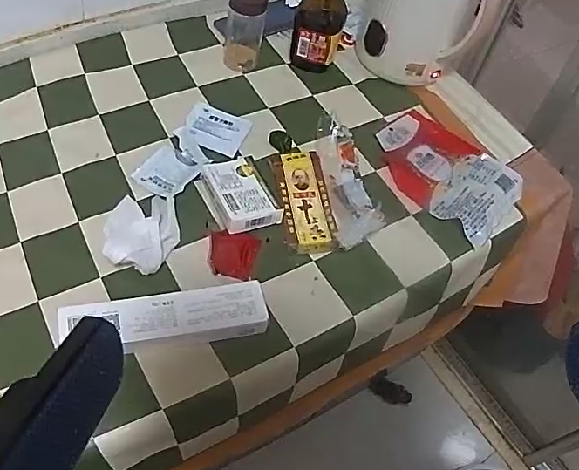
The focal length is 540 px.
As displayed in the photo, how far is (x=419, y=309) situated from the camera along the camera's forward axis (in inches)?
26.26

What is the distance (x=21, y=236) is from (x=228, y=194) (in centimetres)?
25.2

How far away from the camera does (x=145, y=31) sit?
792 mm

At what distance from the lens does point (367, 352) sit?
0.687 metres

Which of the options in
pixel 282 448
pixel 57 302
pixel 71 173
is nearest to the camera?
pixel 57 302

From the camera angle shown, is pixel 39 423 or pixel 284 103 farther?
pixel 284 103

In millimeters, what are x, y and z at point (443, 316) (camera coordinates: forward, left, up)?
(770, -227, -126)

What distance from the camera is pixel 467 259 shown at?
649mm

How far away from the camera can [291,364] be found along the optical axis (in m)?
0.555

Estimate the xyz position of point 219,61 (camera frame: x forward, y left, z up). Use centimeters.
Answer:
(78.7, 11.1, 26.4)

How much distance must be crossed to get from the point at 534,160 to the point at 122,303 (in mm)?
633

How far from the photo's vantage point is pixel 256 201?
24.25 inches

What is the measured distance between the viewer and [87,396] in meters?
0.104

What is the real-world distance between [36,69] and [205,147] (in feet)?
0.986

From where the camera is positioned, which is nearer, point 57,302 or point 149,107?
point 57,302

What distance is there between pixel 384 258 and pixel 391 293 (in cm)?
4.6

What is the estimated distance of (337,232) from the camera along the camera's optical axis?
0.635 metres

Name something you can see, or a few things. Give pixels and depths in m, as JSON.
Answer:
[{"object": "red wrapper", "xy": [235, 254], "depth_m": 0.593}, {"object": "yellow box", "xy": [305, 200], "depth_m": 0.636}, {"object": "long white box", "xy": [165, 312], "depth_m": 0.513}, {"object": "small white box", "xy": [241, 194], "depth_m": 0.618}, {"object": "jar", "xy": [244, 24], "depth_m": 0.719}, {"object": "brown bottle", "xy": [320, 7], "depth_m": 0.718}]
